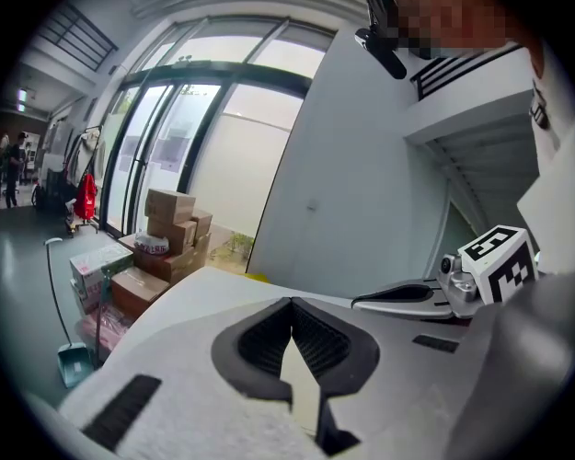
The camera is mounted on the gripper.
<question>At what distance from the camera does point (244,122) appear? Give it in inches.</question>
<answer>50.5 inches.</answer>
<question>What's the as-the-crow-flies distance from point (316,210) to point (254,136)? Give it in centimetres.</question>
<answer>105.0 centimetres.</answer>
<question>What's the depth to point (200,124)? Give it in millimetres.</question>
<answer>1170 millimetres.</answer>
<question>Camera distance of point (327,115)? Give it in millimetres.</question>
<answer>1033 millimetres.</answer>
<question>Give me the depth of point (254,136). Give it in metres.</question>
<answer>1.316 metres.</answer>
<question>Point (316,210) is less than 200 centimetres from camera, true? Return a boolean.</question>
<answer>True</answer>
